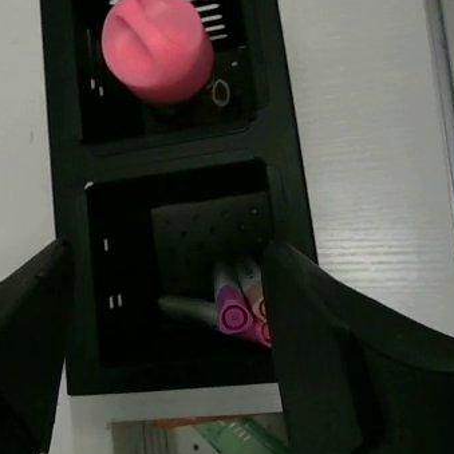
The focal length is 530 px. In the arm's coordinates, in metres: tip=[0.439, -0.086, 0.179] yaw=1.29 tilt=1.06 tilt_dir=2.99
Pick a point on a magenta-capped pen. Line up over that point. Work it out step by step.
Magenta-capped pen: at (236, 316)
Where the gripper would land: (232, 263)
Error right in the picture ≈ 0.013 m
Error up in the picture ≈ -0.022 m
Picture right, in the arm's axes = (cos(yaw), sin(yaw)) = (cos(1.29), sin(1.29)) = (0.277, 0.961)
Picture up, in the arm's axes = (-sin(yaw), cos(yaw)) = (-0.961, 0.277)
Move = error right × picture right + error up × picture up = 0.013 × (0.277, 0.961) + (-0.022) × (-0.961, 0.277) = (0.025, 0.006) m
Goal = tip + move = (0.439, -0.086) + (0.025, 0.006) = (0.464, -0.080) m
Length of the move = √(0.025² + 0.006²) = 0.026 m
Lined up before moving (within 0.02 m)? 0.026 ≥ 0.02, so no
